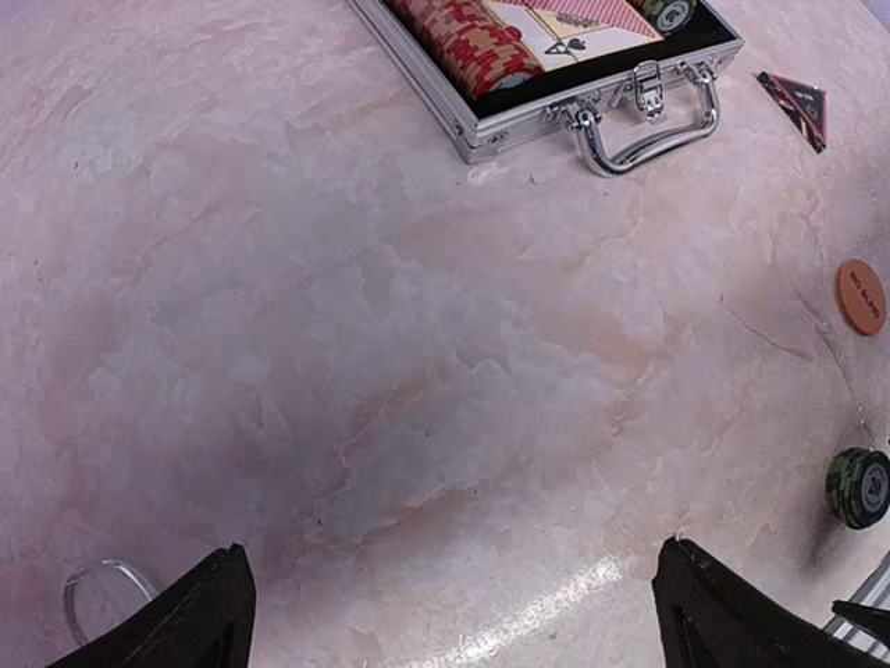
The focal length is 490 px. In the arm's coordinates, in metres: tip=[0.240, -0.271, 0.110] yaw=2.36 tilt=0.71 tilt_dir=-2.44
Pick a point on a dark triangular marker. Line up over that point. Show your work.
Dark triangular marker: pixel (804, 103)
Spot straight below the gripper: (434, 519)
Error right in the picture ≈ 0.261 m
Error up in the picture ≈ 0.239 m
Picture right, in the arm's axes = (cos(yaw), sin(yaw)) = (cos(2.36), sin(2.36)) = (-0.710, 0.704)
Picture up, in the arm's axes = (-sin(yaw), cos(yaw)) = (-0.704, -0.710)
Move = error right × picture right + error up × picture up = 0.261 × (-0.710, 0.704) + 0.239 × (-0.704, -0.710) = (-0.354, 0.014) m
New position = tip + move = (0.240, -0.271) + (-0.354, 0.014) = (-0.114, -0.257) m
Length of the move = √((-0.354)² + 0.014²) = 0.354 m
Already lined up (within 0.02 m)? 0.354 ≥ 0.02, so no
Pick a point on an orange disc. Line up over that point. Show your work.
Orange disc: pixel (860, 291)
Spot straight below the gripper: (434, 519)
Error right in the picture ≈ 0.265 m
Error up in the picture ≈ 0.102 m
Picture right, in the arm's axes = (cos(yaw), sin(yaw)) = (cos(2.36), sin(2.36)) = (-0.710, 0.704)
Picture up, in the arm's axes = (-sin(yaw), cos(yaw)) = (-0.704, -0.710)
Move = error right × picture right + error up × picture up = 0.265 × (-0.710, 0.704) + 0.102 × (-0.704, -0.710) = (-0.260, 0.114) m
New position = tip + move = (0.240, -0.271) + (-0.260, 0.114) = (-0.020, -0.157) m
Length of the move = √((-0.260)² + 0.114²) = 0.284 m
Already lined up (within 0.02 m)? 0.284 ≥ 0.02, so no
